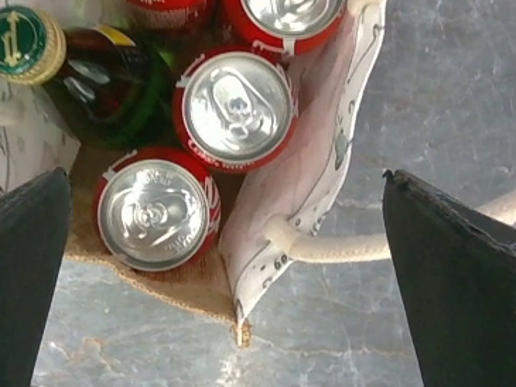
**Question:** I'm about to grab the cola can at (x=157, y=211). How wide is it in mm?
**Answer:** 60 millimetres

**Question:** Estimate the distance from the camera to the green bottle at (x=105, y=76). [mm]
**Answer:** 254 millimetres

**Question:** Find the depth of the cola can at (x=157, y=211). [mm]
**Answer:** 267 millimetres

